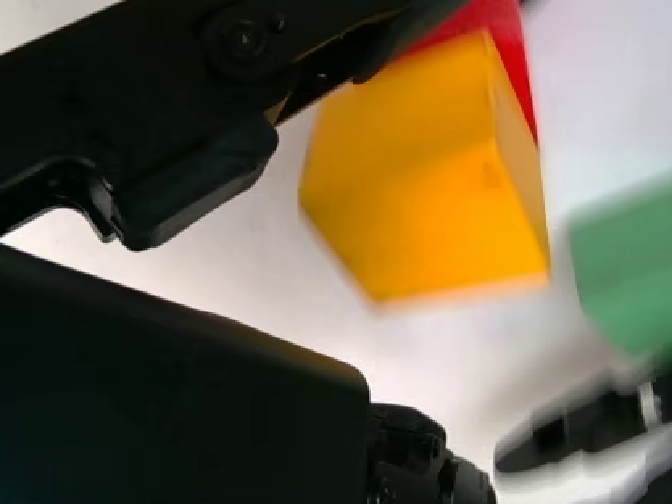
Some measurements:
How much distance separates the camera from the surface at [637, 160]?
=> 10.0 inches
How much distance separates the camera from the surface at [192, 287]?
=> 14.4 inches
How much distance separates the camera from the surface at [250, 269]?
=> 13.6 inches
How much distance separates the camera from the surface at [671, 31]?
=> 8.3 inches
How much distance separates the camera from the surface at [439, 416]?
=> 17.6 inches
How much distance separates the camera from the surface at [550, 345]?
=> 14.3 inches
